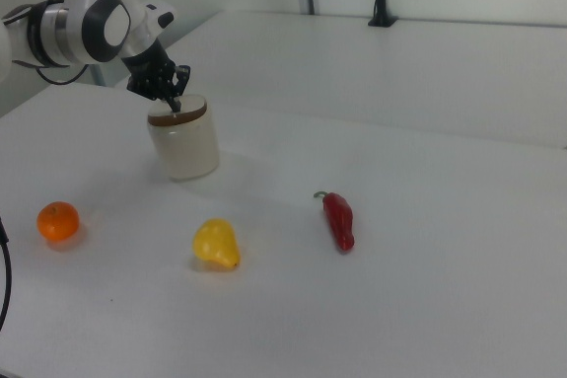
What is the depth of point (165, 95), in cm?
115.5
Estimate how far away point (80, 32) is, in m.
0.881
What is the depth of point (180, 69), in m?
1.113
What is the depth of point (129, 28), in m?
0.992
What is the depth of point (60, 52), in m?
0.907
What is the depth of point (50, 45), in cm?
90.3
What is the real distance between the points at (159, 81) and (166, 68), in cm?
3.0
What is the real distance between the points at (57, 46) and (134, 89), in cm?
24.7
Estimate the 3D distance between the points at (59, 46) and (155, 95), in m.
0.274
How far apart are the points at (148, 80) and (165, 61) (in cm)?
5.4
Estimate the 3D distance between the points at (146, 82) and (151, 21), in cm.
13.5
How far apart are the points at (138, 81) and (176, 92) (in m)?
0.072
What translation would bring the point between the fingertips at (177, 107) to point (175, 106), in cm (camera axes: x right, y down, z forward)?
0.0, -0.1, -1.9
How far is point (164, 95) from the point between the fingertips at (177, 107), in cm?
5.2
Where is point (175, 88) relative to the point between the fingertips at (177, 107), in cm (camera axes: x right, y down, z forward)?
0.5, -3.3, -4.6
